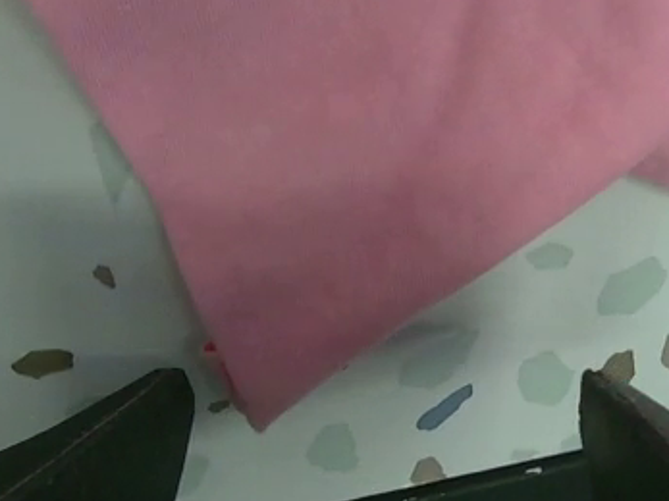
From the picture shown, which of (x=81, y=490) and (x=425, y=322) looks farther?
(x=425, y=322)

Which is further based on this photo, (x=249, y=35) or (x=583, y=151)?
(x=583, y=151)

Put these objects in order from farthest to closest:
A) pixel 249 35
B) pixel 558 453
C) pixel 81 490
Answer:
pixel 558 453, pixel 249 35, pixel 81 490

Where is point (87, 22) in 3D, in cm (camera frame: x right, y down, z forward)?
(-3.8, -3.6, 12.3)

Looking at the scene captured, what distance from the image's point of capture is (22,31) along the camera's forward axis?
0.399 feet

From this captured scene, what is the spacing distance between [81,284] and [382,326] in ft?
0.20

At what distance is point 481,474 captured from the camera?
19.1 cm

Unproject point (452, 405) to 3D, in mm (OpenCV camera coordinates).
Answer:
(28, 37, 178)

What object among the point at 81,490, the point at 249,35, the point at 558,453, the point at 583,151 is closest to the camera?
the point at 81,490

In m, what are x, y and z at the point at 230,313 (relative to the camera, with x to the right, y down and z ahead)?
(-0.020, 0.012, 0.151)

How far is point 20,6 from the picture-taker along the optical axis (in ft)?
0.39

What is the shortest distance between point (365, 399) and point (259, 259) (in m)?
0.04

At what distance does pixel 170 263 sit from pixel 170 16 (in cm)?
4.5

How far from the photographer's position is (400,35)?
0.14 metres

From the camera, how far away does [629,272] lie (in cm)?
17.3

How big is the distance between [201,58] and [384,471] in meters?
0.11

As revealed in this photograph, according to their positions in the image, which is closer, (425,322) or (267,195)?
(267,195)

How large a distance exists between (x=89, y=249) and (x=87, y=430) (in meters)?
0.04

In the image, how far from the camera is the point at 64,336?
0.479 feet

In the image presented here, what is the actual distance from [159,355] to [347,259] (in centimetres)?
4.2

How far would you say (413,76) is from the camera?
0.455ft

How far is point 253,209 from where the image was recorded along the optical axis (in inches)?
5.63

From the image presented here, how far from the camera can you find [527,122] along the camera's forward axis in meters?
0.15
